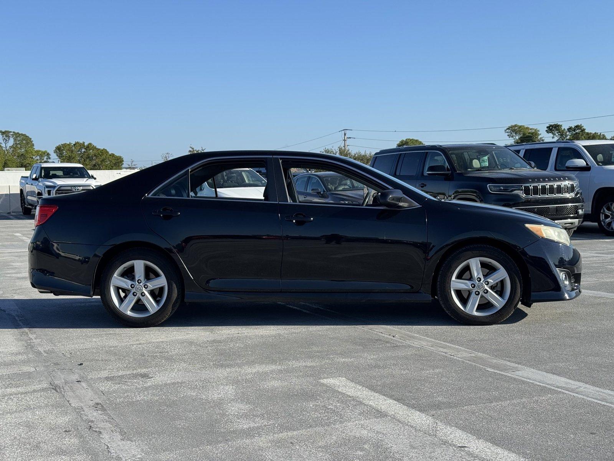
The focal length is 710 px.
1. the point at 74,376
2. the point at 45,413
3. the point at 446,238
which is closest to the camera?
the point at 45,413

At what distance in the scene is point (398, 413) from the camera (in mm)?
4184

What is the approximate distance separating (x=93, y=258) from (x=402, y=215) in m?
2.89

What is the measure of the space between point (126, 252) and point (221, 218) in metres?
0.95

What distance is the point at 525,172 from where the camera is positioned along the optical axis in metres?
13.8

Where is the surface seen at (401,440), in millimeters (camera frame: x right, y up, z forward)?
(502, -1107, 3764)

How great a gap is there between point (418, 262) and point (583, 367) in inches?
72.3

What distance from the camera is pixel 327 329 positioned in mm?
6531

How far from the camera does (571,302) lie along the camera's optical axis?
25.5ft

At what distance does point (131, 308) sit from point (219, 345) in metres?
1.20

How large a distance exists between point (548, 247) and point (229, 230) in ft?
9.79

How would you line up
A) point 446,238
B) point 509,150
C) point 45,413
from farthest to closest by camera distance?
point 509,150 > point 446,238 > point 45,413

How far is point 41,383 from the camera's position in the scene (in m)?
4.83

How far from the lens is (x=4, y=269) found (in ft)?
35.8

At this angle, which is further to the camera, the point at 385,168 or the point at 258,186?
the point at 385,168

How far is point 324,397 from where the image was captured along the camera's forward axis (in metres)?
4.50

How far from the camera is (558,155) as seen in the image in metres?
16.0

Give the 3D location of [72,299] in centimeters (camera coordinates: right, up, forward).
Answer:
(-273, -80, 828)

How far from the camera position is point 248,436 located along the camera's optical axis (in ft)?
12.5

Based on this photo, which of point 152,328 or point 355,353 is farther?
point 152,328

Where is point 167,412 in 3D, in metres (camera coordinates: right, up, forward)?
(-0.83, -1.08, 4.25)

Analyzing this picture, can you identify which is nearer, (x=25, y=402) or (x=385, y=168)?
(x=25, y=402)

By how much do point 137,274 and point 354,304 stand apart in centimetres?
248
